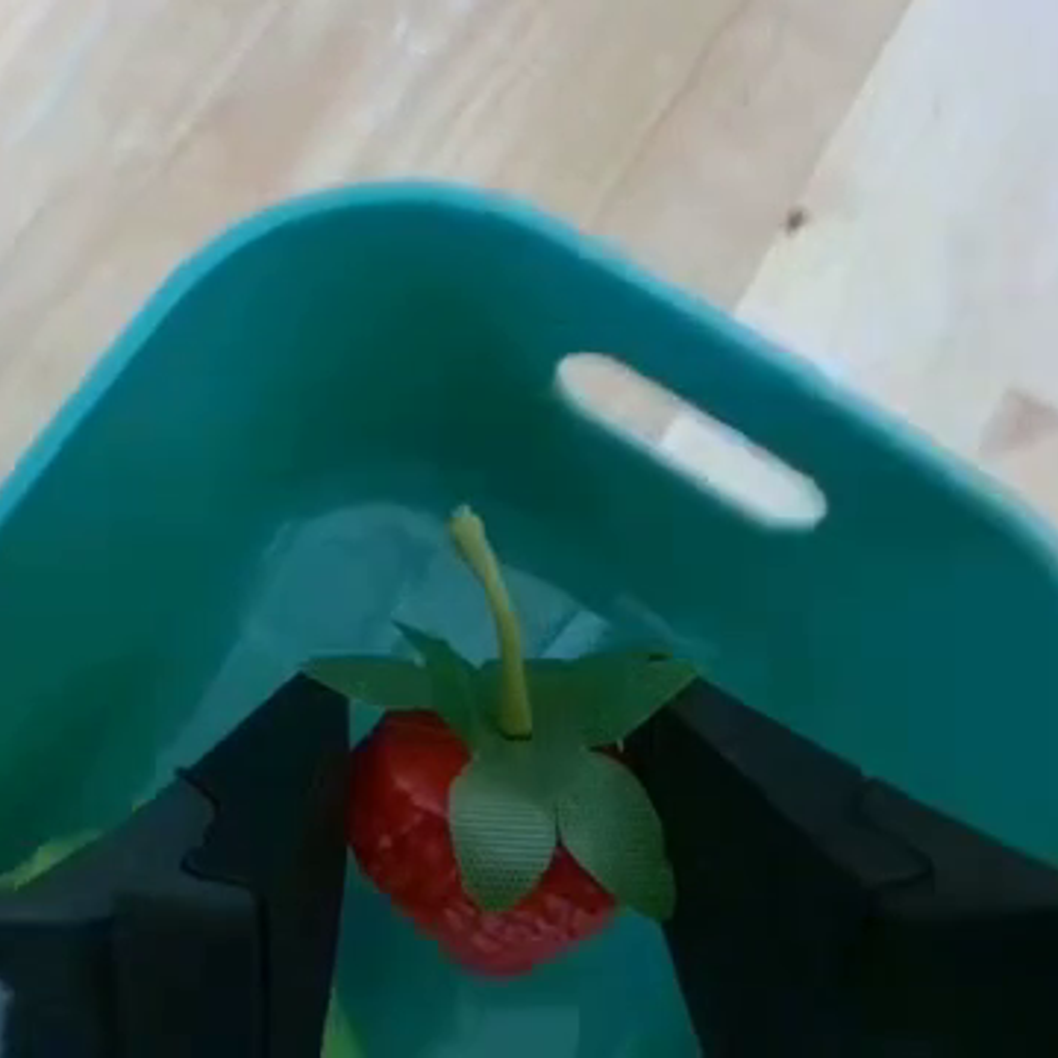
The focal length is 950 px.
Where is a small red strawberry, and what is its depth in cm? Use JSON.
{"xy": [504, 833], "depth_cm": 8.8}
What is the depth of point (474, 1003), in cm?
12.9
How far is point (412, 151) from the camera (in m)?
0.16
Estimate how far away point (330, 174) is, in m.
0.16
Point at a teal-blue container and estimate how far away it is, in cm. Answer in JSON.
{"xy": [321, 398], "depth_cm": 12.0}
